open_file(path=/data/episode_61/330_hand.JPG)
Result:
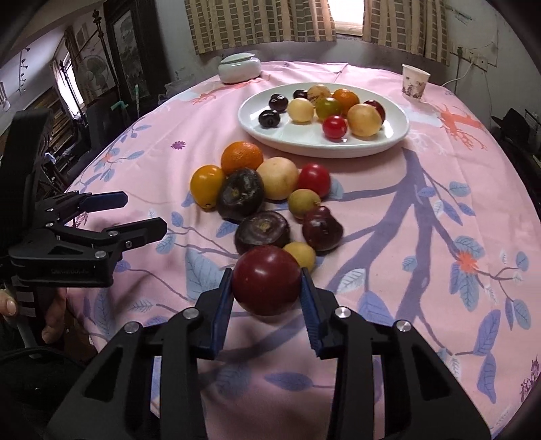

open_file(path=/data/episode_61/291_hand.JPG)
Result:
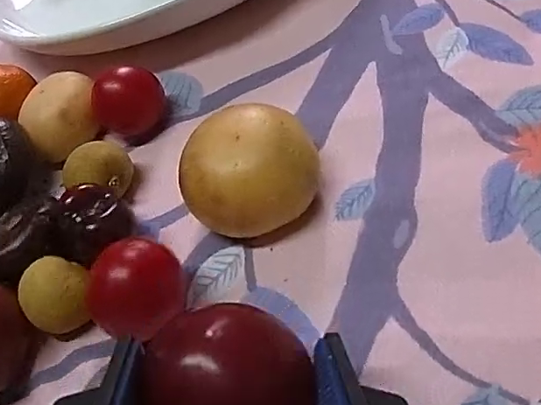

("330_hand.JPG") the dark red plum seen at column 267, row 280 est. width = 3.6cm
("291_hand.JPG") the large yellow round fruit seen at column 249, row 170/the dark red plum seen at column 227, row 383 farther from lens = the large yellow round fruit
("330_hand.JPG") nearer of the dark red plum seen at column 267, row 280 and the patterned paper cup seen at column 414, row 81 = the dark red plum
